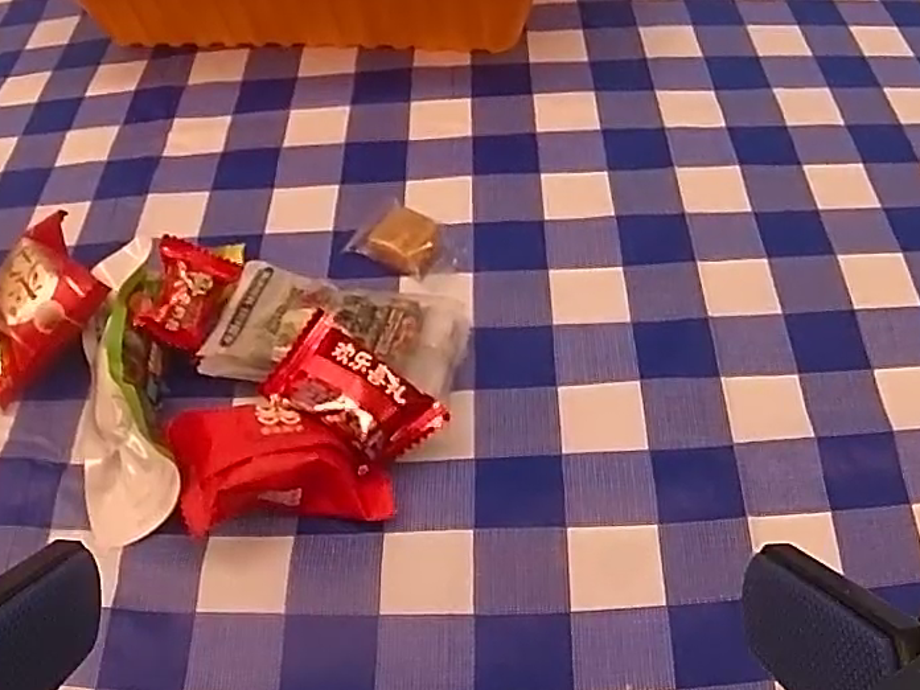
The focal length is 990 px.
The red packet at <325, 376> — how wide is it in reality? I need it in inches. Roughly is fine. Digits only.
1
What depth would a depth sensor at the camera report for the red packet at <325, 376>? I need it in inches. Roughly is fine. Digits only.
12
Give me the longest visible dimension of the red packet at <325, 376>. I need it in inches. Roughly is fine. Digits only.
2
